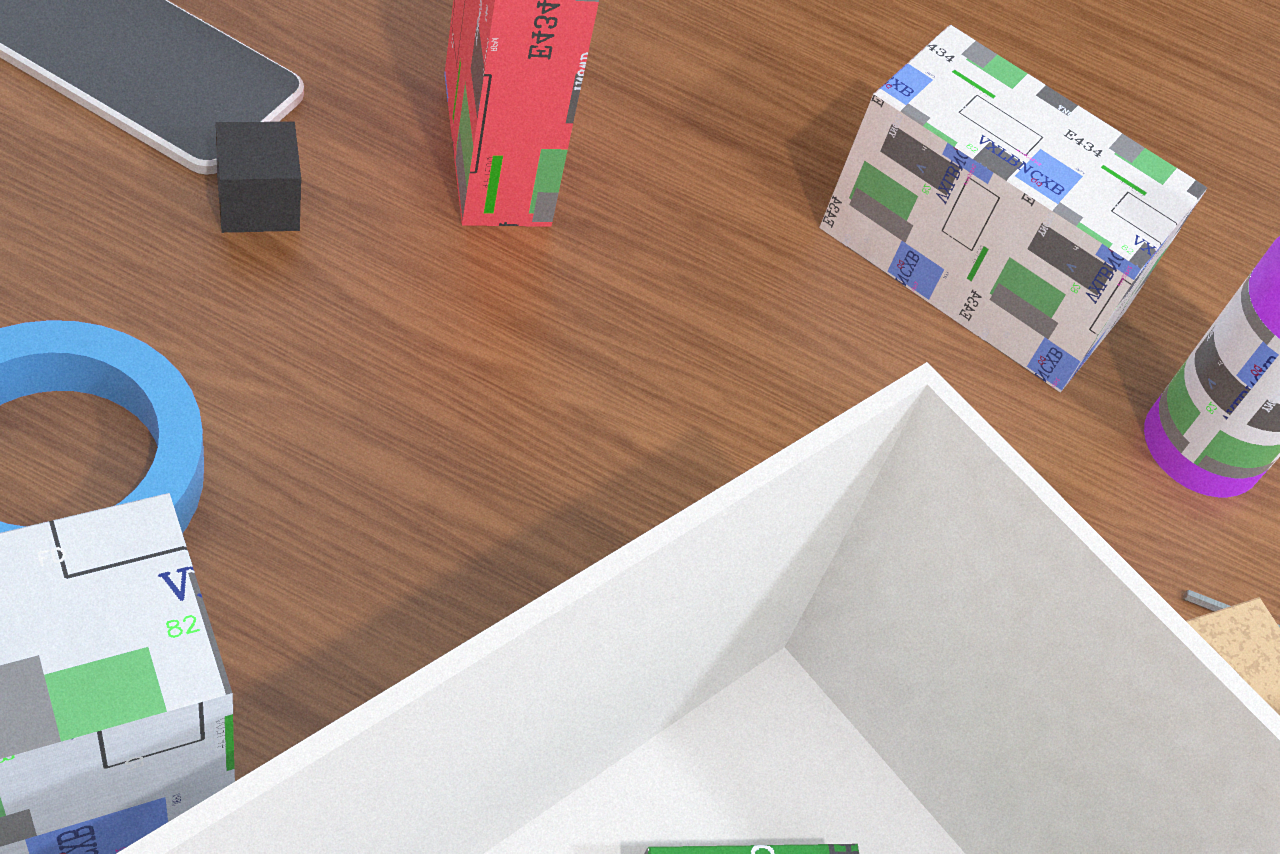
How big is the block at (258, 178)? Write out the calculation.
Physical span ≈ 4.5 cm
Edges: (257, 122), (260, 231)
Span in pixels = √((260 - 257)² + (231 - 122)²) = 109 px
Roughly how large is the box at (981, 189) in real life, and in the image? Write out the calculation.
Physical span ≈ 13.5 cm
Edges: (866, 112), (1137, 292)
Span in pixels = √((1137 - 866)² + (292 - 112)²) = 325 px
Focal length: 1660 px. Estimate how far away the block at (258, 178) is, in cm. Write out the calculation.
Distance = focal length × physical span / span in pixels = 1660 × 4.5 / 109 = 68.5 cm
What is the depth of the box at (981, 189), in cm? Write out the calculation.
Distance = focal length × physical span / span in pixels = 1660 × 13.5 / 325 = 69.0 cm
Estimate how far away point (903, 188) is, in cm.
71.5
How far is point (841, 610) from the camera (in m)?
0.585
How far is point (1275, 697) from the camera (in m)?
0.586
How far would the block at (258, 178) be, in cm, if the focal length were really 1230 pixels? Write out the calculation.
Distance = focal length × physical span / span in pixels = 1230 × 4.5 / 109 = 50.8 cm
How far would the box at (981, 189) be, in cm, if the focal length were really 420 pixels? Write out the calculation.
Distance = focal length × physical span / span in pixels = 420 × 13.5 / 325 = 17.4 cm
